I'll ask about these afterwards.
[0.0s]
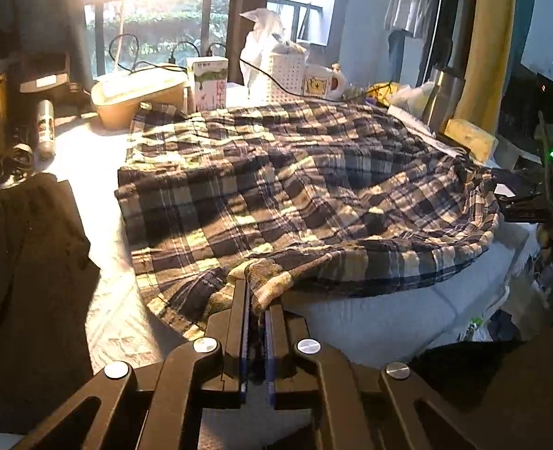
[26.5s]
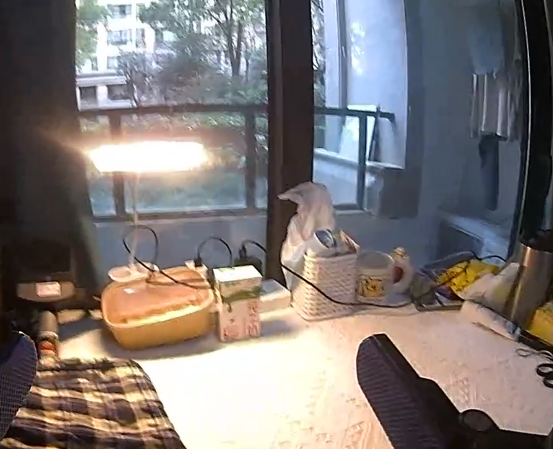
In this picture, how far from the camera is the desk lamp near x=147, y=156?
~47 cm
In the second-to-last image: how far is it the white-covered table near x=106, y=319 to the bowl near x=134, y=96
~35 cm
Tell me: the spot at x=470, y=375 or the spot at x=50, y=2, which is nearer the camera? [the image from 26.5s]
the spot at x=50, y=2
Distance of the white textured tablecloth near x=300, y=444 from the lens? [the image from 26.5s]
~37 cm
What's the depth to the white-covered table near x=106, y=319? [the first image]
~16 cm
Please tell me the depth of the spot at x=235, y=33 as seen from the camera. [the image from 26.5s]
~70 cm
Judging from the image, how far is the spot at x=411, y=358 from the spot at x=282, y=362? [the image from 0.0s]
~16 cm
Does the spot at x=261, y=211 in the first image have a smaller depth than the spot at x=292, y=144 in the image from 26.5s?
yes
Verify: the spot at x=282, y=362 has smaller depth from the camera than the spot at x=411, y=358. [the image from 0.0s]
yes
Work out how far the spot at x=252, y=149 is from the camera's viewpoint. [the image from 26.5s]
~76 cm
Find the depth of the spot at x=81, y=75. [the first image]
~37 cm
